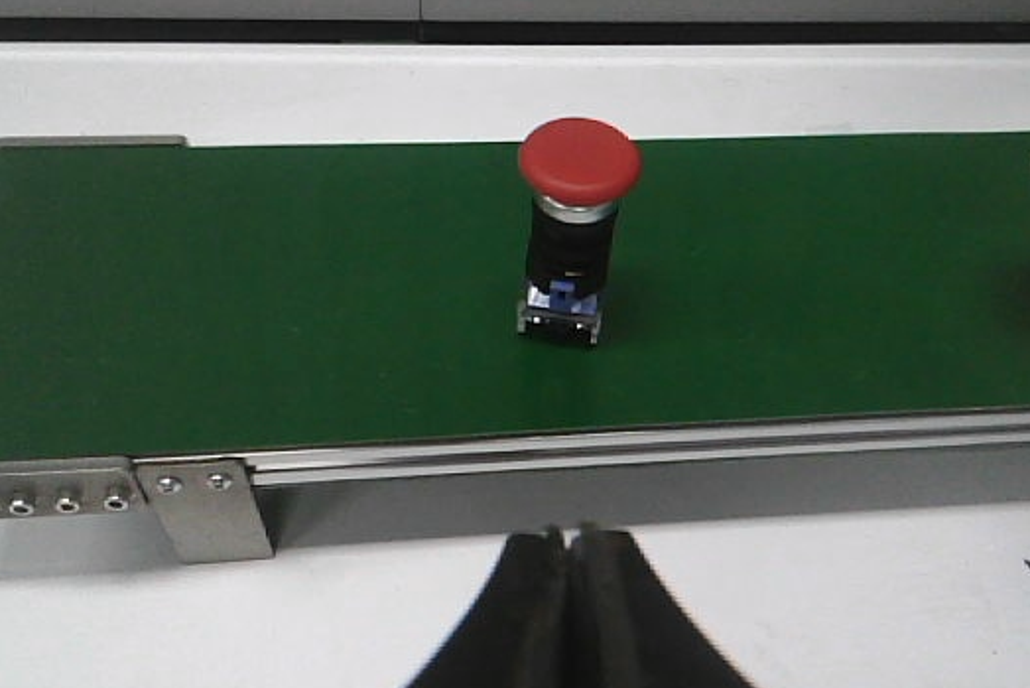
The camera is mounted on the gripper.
Test: the red button at (579,162) width greater than 6.4 centimetres? Reply YES or NO. NO.
